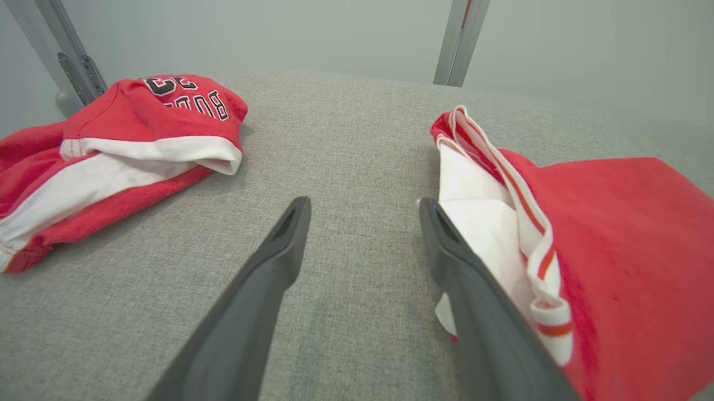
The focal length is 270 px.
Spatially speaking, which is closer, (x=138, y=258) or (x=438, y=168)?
(x=138, y=258)

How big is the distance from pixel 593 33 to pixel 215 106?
75.3 cm

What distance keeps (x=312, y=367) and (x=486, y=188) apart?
14.0 centimetres

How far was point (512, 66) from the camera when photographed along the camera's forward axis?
62.5cm

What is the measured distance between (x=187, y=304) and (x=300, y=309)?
60 millimetres

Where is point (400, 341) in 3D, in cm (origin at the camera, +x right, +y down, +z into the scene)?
(2.1, 7.6, 13.5)

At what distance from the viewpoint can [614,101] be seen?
25.16 inches

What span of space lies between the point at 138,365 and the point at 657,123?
0.56 meters

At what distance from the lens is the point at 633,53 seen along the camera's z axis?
56.8 centimetres

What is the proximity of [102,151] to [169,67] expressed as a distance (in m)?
0.74

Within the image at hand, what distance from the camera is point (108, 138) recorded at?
0.17m

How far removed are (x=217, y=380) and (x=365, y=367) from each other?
0.303 feet

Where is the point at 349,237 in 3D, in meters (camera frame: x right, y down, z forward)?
(-0.006, 0.030, 0.173)

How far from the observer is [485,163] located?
18.6cm

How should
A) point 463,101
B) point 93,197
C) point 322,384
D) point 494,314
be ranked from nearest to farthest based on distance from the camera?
1. point 494,314
2. point 322,384
3. point 93,197
4. point 463,101

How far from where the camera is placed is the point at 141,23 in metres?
0.66

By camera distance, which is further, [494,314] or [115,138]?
[115,138]

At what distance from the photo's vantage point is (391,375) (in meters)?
0.13

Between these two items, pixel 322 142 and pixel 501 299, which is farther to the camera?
pixel 322 142

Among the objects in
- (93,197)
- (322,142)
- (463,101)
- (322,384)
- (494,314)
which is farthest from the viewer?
(463,101)

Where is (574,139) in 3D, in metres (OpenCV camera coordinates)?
(0.220, -0.052, 0.272)

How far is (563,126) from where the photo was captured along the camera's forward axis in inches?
11.61

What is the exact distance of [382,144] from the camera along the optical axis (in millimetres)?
245
